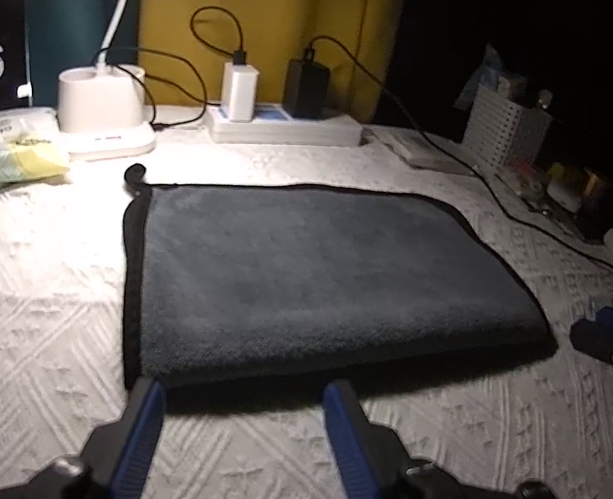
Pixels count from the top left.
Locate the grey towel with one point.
[323, 279]
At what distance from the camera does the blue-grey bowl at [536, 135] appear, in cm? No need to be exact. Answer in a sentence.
This image doesn't seem to have a blue-grey bowl in it.
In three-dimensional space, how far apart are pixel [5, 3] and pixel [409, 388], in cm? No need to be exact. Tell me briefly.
About 52 cm.
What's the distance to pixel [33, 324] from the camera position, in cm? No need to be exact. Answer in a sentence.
Pixel [33, 324] sits about 19 cm away.
